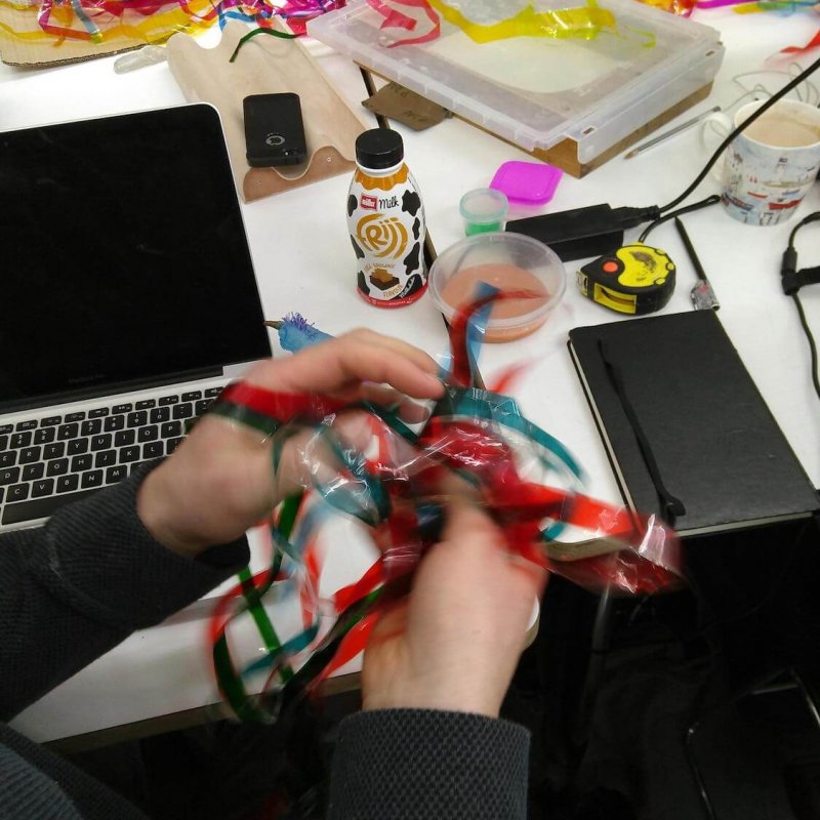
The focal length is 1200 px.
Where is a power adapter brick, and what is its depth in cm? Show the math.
Position in the image: (582, 230)
Opposite edges: (508, 230), (658, 215)
Size in pixels = √((658 − 508)² + (230 − 215)²) = 151 px
True size ≈ 13.6 cm
Depth = focal length × true size ÷ size in pixels = 1200 × 13.6 ÷ 151 = 108.1 cm
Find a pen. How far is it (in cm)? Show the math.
Position in the image: (670, 132)
Opposite edges: (624, 158), (720, 107)
Size in pixels = √((720 − 624)² + (158 − 107)²) = 109 px
True size ≈ 10.7 cm
Depth = focal length × true size ÷ size in pixels = 1200 × 10.7 ÷ 109 = 117.8 cm
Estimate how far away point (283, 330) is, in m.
1.019
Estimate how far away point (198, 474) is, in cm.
84.8
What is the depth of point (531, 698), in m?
1.253
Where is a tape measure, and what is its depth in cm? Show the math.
Position in the image: (629, 279)
Opposite edges: (578, 282), (673, 277)
Size in pixels = √((673 − 578)² + (282 − 277)²) = 95 px
True size ≈ 8.2 cm
Depth = focal length × true size ÷ size in pixels = 1200 × 8.2 ÷ 95 = 103.6 cm
